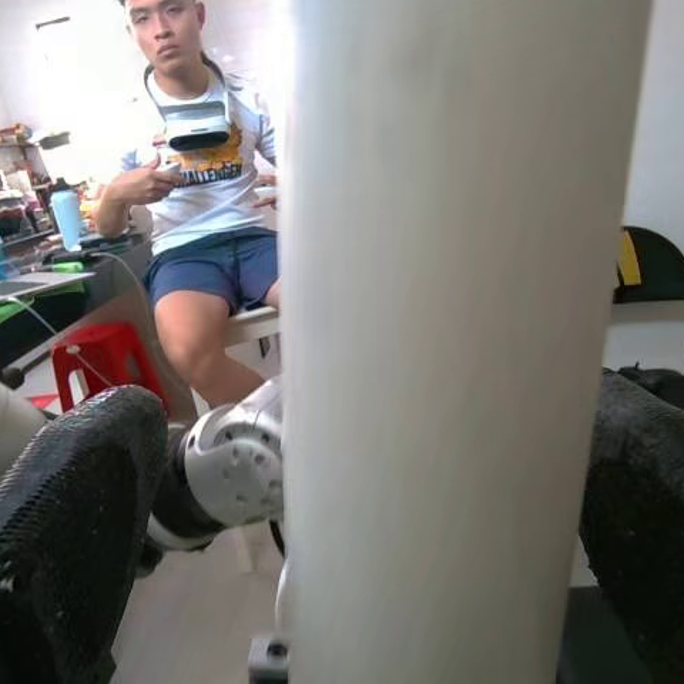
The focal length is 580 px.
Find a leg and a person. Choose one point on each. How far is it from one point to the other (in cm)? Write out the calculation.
Leg: at (462, 344), depth: about 5.8 cm
Person: at (207, 214), depth: about 117.5 cm
Gap across the image: about 33.9 cm
Depth gap = 117.5 - 5.8 = 111.7 cm
Straight-line distance = sqrt(gap across the image^2 + depth gap^2) = sqrt(33.9^2 + 111.7^2) = 116.7 cm
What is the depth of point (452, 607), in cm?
6.4
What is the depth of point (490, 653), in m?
0.064
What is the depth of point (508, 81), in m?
0.054
